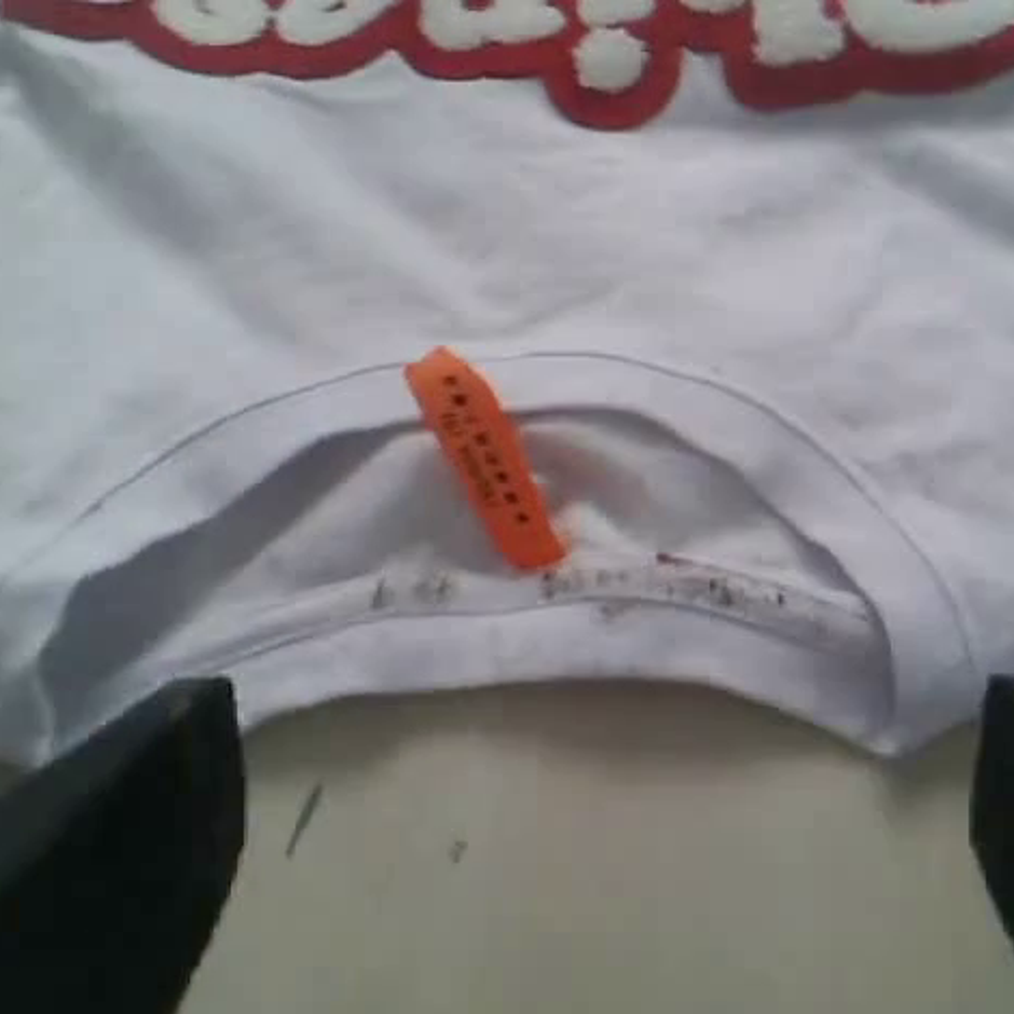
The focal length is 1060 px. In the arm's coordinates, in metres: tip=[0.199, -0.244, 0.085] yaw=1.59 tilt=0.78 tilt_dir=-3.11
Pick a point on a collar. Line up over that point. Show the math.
Collar: pixel (564, 594)
Where the gripper would land: (617, 837)
Gap right in the picture ≈ -0.011 m
Gap up in the picture ≈ 0.049 m
Picture right, in the arm's axes = (cos(yaw), sin(yaw)) = (cos(1.59), sin(1.59)) = (-0.019, 1.000)
Picture up, in the arm's axes = (-sin(yaw), cos(yaw)) = (-1.000, -0.019)
Move = gap right × picture right + gap up × picture up = -0.011 × (-0.019, 1.000) + 0.049 × (-1.000, -0.019) = (-0.049, -0.012) m
Target = tip + move = (0.199, -0.244) + (-0.049, -0.012) = (0.150, -0.256) m
Distance to move = √((-0.049)² + (-0.012)²) = 0.050 m
Already lined up (within 0.02 m)? 0.050 ≥ 0.02, so no
